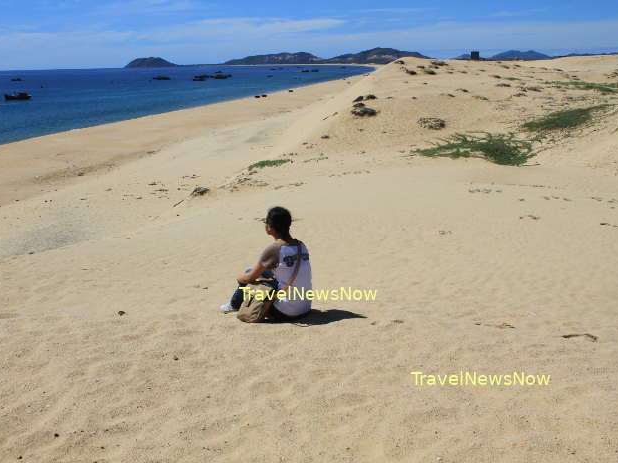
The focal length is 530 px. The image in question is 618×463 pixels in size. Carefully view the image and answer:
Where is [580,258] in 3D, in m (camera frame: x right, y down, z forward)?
(4.76, 0.48, 9.34)

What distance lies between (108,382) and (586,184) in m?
16.2

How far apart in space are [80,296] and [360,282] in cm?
415

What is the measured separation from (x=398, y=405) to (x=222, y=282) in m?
4.92

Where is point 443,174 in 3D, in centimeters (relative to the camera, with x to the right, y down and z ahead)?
(427, -182, 1686)

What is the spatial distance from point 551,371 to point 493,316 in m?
2.19

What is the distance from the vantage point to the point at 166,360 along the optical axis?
4710mm

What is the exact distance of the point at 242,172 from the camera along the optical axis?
64.0ft

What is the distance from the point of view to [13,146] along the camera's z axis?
31687 millimetres

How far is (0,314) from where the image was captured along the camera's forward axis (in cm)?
606

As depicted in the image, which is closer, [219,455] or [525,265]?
[219,455]

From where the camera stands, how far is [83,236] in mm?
14026

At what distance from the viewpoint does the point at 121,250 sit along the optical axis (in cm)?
1063

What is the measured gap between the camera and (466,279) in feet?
27.1

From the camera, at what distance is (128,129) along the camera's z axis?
3793 centimetres

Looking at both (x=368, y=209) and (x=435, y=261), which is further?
(x=368, y=209)

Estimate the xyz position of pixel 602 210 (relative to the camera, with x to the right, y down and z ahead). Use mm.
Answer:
(7013, -513, 12733)

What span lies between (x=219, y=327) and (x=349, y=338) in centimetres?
137

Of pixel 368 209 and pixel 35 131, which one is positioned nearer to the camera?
pixel 368 209

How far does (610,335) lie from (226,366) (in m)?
4.28

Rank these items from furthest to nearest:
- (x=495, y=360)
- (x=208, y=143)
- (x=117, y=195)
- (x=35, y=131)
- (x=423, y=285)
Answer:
(x=35, y=131) → (x=208, y=143) → (x=117, y=195) → (x=423, y=285) → (x=495, y=360)

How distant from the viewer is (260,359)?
4.73m

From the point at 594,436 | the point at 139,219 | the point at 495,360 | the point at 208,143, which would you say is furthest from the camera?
the point at 208,143
